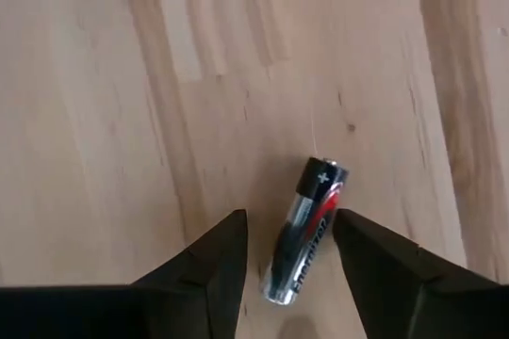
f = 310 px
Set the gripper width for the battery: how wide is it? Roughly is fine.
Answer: Around 1 cm.
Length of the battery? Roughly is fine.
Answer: Around 5 cm.
